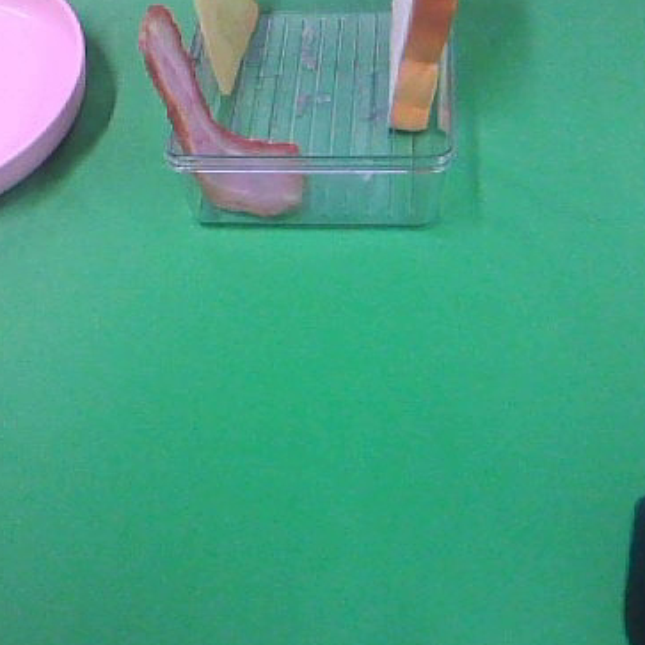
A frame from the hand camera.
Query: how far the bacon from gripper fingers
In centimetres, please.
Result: 31.9
